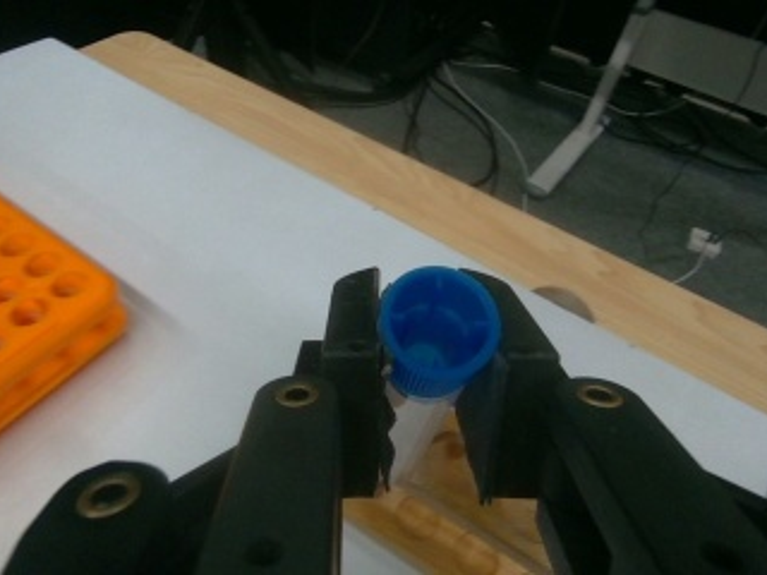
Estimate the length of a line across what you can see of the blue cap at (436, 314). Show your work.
Real span ≈ 1.9 cm
Endpoints: (426, 267), (454, 390)
Span in the image = √((454 − 426)² + (390 − 267)²) = 126 px
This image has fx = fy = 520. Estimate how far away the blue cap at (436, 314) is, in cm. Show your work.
Depth = focal length × real span ÷ span in the image = 520 × 1.9 ÷ 126 = 7.8 cm
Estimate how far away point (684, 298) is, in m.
0.390
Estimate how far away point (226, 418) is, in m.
0.278
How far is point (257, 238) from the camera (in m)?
0.366
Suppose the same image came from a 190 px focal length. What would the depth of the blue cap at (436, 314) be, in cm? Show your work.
Depth = focal length × real span ÷ span in the image = 190 × 1.9 ÷ 126 = 2.9 cm
